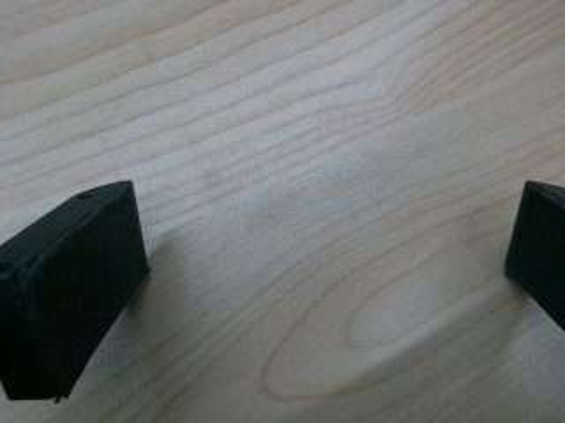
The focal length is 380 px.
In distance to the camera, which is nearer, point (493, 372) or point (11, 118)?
point (493, 372)

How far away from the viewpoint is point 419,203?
10.3 centimetres

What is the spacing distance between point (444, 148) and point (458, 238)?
0.03 m

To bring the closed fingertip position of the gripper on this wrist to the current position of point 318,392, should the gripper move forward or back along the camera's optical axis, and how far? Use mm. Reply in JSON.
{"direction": "back", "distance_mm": 21}

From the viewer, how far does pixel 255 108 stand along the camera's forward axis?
0.12 meters

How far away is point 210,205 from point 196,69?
0.05 metres

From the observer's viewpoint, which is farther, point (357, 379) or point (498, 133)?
point (498, 133)

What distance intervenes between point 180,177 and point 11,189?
46 millimetres

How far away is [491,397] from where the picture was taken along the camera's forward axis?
0.277 ft

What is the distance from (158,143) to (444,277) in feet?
0.28

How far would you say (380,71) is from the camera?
0.12 meters

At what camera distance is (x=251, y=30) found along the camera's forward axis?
0.13 metres

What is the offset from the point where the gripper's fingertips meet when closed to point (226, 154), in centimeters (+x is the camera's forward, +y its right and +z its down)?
(0.3, -2.7, -1.2)

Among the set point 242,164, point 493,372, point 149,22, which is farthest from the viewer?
point 149,22

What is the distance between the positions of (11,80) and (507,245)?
153 millimetres

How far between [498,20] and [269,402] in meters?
0.14

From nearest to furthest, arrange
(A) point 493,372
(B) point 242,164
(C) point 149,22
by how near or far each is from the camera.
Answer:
(A) point 493,372
(B) point 242,164
(C) point 149,22

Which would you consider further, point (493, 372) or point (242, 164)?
point (242, 164)

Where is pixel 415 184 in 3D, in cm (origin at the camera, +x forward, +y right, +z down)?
(10.5, 3.7, -0.8)

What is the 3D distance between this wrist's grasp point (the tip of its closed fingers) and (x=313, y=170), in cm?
0.7

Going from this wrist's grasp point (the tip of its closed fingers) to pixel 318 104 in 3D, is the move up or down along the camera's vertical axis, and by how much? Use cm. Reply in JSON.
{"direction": "up", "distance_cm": 2.8}

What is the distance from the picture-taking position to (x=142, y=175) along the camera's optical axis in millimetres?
109

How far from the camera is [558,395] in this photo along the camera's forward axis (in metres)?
0.08

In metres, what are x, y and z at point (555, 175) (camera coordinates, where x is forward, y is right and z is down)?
(0.105, 0.078, -0.010)

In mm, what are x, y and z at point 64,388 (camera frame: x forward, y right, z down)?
(65, -36, 29)

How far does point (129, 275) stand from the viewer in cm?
8.3

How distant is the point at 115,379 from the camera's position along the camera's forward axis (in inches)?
3.53
